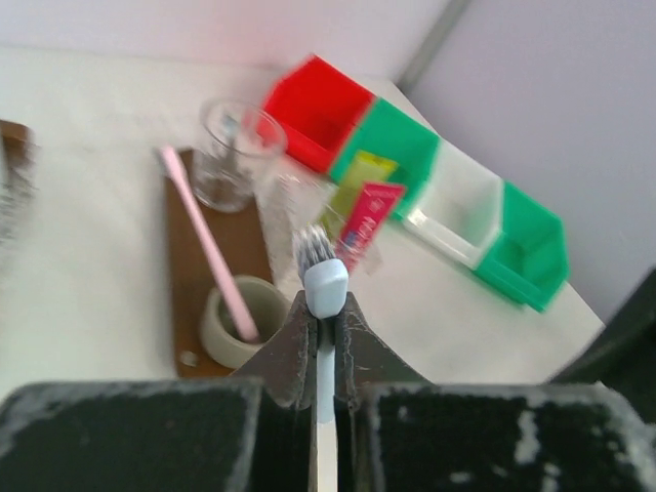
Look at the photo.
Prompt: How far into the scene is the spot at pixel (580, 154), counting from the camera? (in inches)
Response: Depth: 30.0 in.

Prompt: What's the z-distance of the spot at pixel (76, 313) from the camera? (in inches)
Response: It's about 14.4 in away.

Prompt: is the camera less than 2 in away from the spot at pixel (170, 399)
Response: yes

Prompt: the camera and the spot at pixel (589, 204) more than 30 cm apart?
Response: yes

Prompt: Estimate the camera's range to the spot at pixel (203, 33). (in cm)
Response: I'd estimate 63.7 cm.

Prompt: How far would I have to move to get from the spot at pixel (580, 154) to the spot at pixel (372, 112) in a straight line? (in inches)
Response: Approximately 15.4 in.

